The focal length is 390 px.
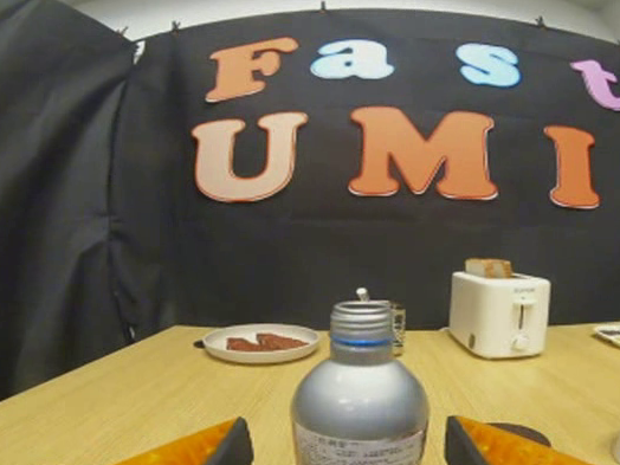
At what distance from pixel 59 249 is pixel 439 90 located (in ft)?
3.306

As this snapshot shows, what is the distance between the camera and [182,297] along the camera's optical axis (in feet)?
2.988

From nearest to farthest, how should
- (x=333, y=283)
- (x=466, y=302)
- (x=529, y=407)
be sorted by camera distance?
1. (x=529, y=407)
2. (x=466, y=302)
3. (x=333, y=283)

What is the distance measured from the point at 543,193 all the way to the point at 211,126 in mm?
807

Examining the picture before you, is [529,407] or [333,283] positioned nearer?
[529,407]

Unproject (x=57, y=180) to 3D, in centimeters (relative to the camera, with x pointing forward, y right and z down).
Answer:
(82.2, -63.3, -17.7)

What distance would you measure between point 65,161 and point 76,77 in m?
0.277

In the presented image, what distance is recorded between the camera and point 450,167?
810mm

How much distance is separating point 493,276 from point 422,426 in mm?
505

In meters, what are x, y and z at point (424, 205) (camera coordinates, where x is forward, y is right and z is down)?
(0.817, 0.245, -0.073)

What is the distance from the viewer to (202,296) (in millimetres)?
904

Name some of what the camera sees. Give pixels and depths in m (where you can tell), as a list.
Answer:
- glass jar (399, 344)
- silver bottle (360, 425): 0.145 m
- white plate (260, 342)
- dark round coaster (520, 432)
- wooden table (70, 417): 0.311 m
- white toaster (498, 312): 0.512 m

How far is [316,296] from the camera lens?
2.796 feet

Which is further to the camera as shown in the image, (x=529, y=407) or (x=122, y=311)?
(x=122, y=311)

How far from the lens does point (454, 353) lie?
58.0cm

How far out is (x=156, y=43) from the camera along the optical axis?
97.0 centimetres

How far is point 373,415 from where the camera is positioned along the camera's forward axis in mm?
146

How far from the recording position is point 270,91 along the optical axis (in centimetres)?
89.4
